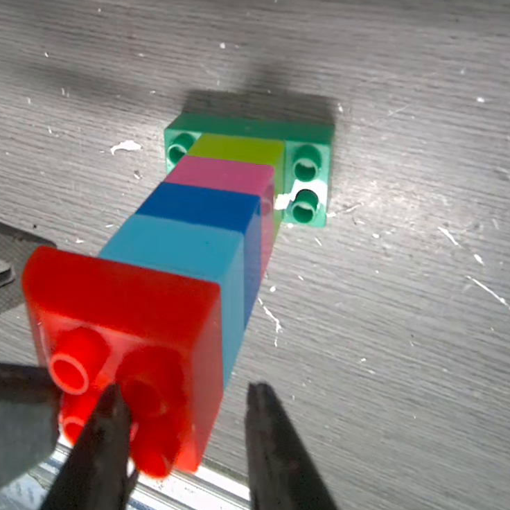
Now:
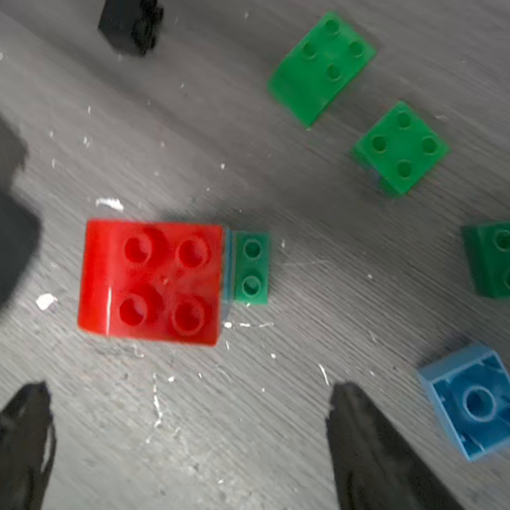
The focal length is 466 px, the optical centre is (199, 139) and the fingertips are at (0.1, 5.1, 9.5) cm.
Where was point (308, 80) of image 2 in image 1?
out of view
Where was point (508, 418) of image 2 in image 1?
out of view
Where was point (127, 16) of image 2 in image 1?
out of view
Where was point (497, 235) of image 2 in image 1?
out of view
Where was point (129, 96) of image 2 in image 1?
[75, 15]
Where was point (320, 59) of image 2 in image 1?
out of view
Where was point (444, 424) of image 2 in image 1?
out of view
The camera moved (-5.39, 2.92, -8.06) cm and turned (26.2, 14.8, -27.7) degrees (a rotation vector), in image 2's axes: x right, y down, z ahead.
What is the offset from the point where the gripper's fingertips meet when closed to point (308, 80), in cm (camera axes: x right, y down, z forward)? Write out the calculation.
Match in image 1: out of view, so can't triangulate
Estimated depth: about 23.7 cm
Right of the camera: about 5.6 cm
Down from the camera: about -2.8 cm
From the fingertips = (right, down, depth) - fingertips = (5.6, -2.8, 23.7) - (0.1, 5.1, 9.5) = (5.5, -7.9, 14.2) cm
Is that point where the fingertips would close? no
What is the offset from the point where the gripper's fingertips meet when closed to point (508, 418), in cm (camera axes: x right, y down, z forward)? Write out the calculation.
Match in image 1: out of view, so can't triangulate
Estimated depth: about 19.8 cm
Right of the camera: about 13.2 cm
Down from the camera: about 11.1 cm
From the fingertips = (right, down, depth) - fingertips = (13.2, 11.1, 19.8) - (0.1, 5.1, 9.5) = (13.1, 6.0, 10.3) cm
Is that point where the fingertips would close? no
